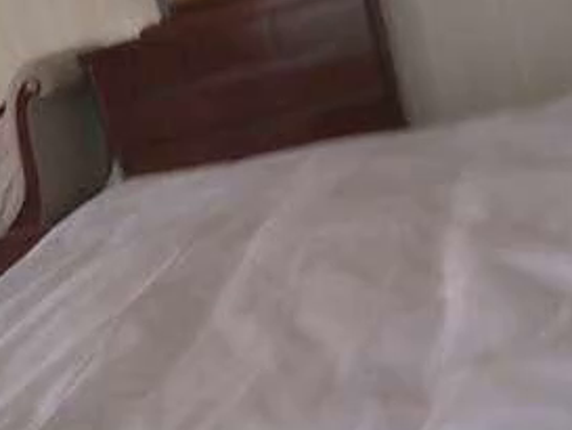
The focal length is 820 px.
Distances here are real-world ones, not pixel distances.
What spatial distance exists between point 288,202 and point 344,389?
59.6 centimetres

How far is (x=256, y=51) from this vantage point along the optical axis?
9.923 ft

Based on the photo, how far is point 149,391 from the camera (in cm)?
77.2

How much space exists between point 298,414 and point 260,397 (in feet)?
0.176

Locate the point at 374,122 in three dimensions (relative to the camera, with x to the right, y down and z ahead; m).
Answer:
(0.320, -0.329, 3.022)

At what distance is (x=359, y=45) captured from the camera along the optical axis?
2.959m

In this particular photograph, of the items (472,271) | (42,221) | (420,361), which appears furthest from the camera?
(42,221)

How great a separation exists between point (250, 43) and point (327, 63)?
289 millimetres

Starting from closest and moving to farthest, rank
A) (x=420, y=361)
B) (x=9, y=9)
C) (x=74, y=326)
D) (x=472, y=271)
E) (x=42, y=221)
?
(x=420, y=361) → (x=472, y=271) → (x=74, y=326) → (x=42, y=221) → (x=9, y=9)

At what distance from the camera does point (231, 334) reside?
84.6 cm

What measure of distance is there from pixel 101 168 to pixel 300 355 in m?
2.934

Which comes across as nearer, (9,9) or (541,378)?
(541,378)

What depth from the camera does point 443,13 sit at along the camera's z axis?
10.866ft

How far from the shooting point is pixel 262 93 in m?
3.066

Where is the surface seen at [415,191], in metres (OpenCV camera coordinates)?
(0.178, -0.030, 1.132)

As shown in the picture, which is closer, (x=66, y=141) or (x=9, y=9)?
(x=66, y=141)

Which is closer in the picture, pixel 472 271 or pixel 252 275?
pixel 472 271

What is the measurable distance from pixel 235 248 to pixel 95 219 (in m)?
0.503

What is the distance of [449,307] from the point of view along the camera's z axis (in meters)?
0.759

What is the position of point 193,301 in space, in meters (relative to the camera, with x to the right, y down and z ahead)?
(-0.108, 0.102, 0.965)

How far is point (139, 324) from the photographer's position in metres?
0.929

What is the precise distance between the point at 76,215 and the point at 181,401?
0.923m

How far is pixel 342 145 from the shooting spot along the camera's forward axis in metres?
1.577
